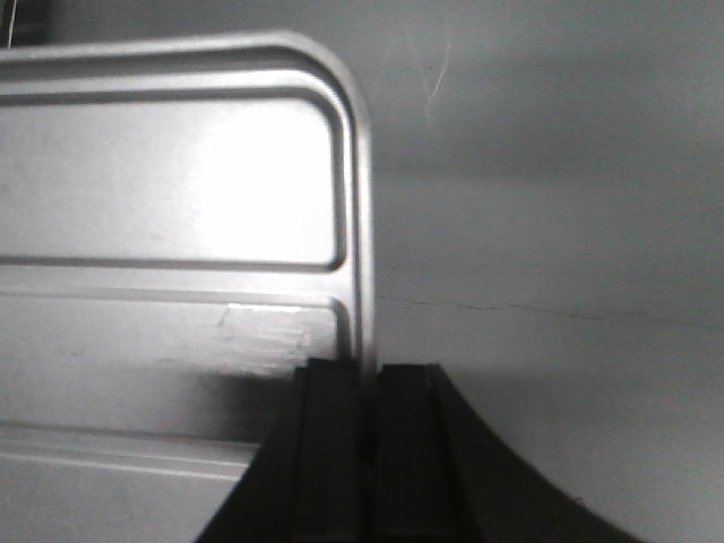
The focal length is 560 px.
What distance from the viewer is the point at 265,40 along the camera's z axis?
107 millimetres

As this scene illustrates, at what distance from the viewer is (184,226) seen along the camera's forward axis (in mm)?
127

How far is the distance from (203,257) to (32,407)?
6.2cm

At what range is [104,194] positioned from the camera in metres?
0.129

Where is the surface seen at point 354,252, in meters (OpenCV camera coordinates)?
(-0.001, 0.000, 0.120)

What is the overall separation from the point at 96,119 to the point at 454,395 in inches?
3.87

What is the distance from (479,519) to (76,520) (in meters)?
0.126

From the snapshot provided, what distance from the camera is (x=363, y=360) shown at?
117 mm

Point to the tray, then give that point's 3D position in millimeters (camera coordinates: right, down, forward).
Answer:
(171, 170), at (-43, -19, 126)

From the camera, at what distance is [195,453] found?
137 mm

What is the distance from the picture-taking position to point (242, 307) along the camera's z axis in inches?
5.04

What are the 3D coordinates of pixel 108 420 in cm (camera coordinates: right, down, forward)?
(-6.3, 4.2, 14.0)

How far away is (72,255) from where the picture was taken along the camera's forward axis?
133mm

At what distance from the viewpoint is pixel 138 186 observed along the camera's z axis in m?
0.128
